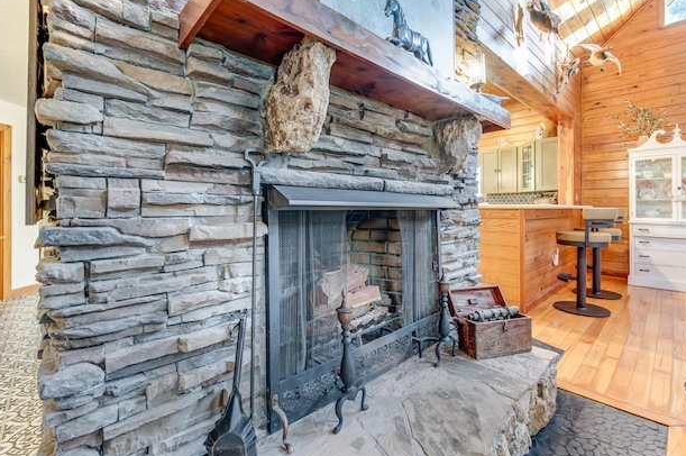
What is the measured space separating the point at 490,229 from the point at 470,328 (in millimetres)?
1829

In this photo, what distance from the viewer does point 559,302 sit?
11.4ft

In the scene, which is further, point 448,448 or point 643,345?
point 643,345

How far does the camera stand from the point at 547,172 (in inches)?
194

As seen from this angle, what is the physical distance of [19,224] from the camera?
4003 mm

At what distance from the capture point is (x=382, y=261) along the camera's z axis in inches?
73.5

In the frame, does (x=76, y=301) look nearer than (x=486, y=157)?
Yes

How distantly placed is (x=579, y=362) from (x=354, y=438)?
1941 mm

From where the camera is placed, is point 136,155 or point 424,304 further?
point 424,304

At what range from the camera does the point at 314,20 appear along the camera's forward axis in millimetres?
964

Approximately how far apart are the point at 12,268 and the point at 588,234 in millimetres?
6361

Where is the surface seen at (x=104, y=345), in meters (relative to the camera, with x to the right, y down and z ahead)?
(-0.66, 0.33, 0.92)

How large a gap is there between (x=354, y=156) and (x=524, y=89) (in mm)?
2986

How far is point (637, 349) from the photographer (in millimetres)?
2379

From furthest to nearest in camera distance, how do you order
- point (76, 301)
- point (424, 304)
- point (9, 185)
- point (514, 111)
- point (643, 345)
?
point (514, 111)
point (9, 185)
point (643, 345)
point (424, 304)
point (76, 301)

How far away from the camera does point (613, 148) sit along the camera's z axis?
15.7ft

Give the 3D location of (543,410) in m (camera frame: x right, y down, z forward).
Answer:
(1.00, 0.90, 1.61)

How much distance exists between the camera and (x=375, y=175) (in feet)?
5.24

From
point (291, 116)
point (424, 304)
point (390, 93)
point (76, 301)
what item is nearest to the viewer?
point (76, 301)

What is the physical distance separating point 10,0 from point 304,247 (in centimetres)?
261

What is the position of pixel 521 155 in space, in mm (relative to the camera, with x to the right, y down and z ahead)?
(2891, -1174, 5209)

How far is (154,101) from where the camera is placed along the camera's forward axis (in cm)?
99

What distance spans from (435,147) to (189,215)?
4.58ft
